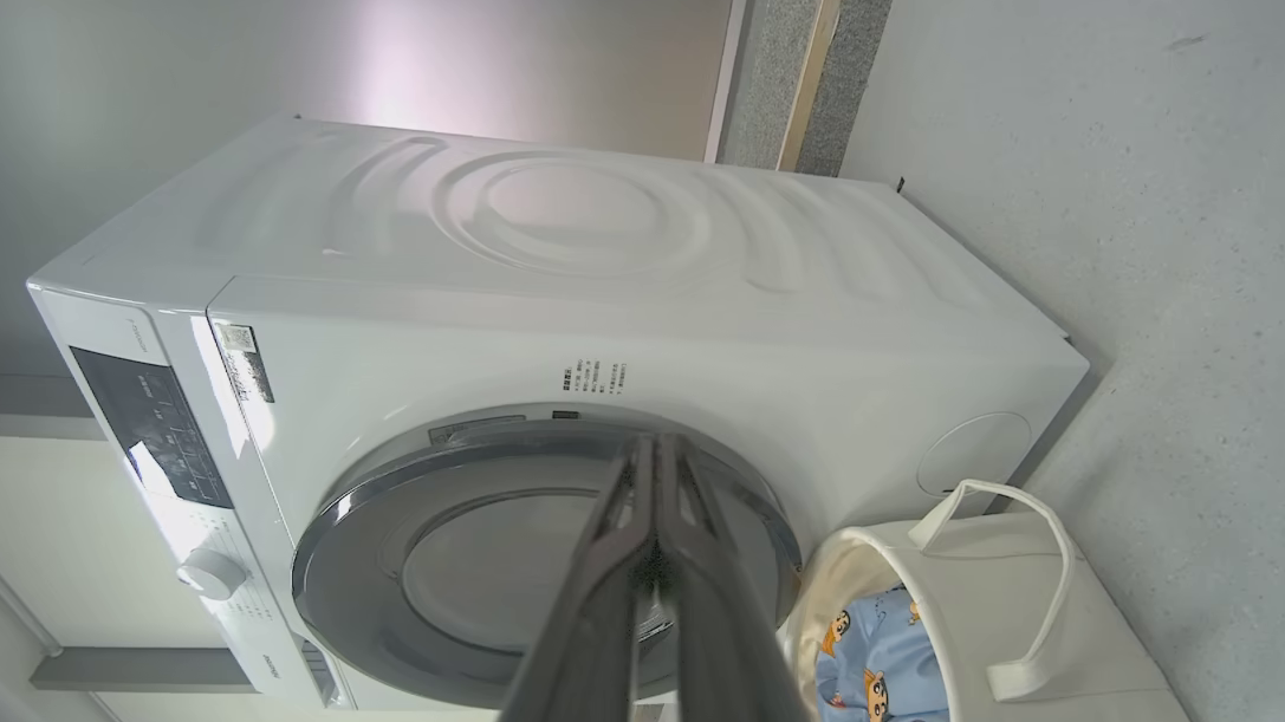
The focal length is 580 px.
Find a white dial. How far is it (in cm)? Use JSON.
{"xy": [213, 572], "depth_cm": 54.9}
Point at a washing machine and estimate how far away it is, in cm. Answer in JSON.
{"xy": [381, 327], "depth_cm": 41.0}
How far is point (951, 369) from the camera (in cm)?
49.1
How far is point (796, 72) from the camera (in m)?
0.98
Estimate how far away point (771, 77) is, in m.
1.06
